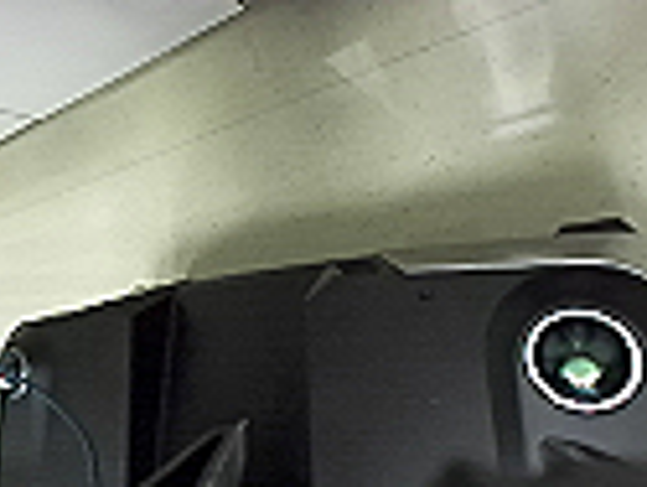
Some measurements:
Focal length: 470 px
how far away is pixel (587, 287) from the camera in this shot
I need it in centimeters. About 24.1 centimeters
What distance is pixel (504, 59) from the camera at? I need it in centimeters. About 52.8 centimeters
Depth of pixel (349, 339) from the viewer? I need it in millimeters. About 314 millimeters
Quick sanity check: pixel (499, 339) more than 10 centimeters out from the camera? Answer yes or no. Yes
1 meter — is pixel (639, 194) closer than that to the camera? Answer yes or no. Yes
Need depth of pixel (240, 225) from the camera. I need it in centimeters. About 70.7 centimeters
